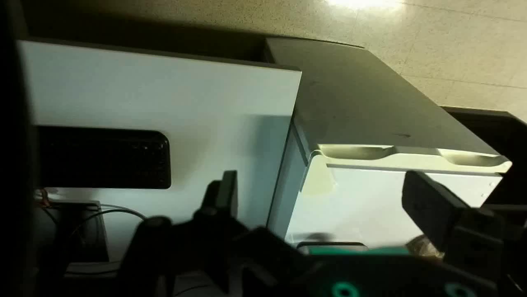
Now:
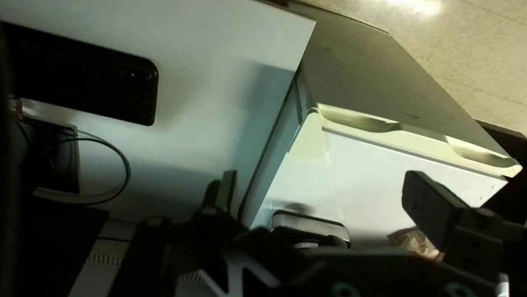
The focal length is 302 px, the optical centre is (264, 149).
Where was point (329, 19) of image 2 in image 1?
[307, 47]
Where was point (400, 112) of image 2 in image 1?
[393, 135]
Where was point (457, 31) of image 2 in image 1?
[426, 33]
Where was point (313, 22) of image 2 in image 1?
[300, 72]
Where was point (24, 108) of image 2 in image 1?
[49, 195]
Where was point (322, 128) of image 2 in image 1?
[327, 165]
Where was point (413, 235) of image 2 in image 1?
[429, 240]
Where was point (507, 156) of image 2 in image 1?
[496, 154]
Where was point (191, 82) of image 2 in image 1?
[199, 143]
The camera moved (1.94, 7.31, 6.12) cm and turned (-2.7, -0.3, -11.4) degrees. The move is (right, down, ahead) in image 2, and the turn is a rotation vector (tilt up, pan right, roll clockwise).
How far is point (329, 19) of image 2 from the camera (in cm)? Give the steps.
In image 1: (307, 47)
Lens distortion: small
With the camera's turn undone = (307, 47) rotated by (2.7, 0.3, 11.4) degrees = (330, 42)
Shift in y = 42 - 19 = 23 px
Pixels from centre = 42 - 149 = -107 px
Depth = (focal length * move down - pixels from centre * move ahead) / shift = (302 * 7.31 - (-107) * 6.12) / 23 = (2207.62 - (-654.84)) / 23 = 2862.46 / 23 = 124.5 cm
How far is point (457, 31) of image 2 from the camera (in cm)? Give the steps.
In image 1: (426, 33)
Lens distortion: small
With the camera's turn undone = (426, 33) rotated by (2.7, 0.3, 11.4) degrees = (452, 52)
Shift in y = 52 - 31 = 21 px
Pixels from centre = 52 - 149 = -97 px
Depth = (focal length * move down - pixels from centre * move ahead) / shift = (302 * 7.31 - (-97) * 6.12) / 21 = (2207.62 - (-593.64)) / 21 = 2801.26 / 21 = 133.4 cm
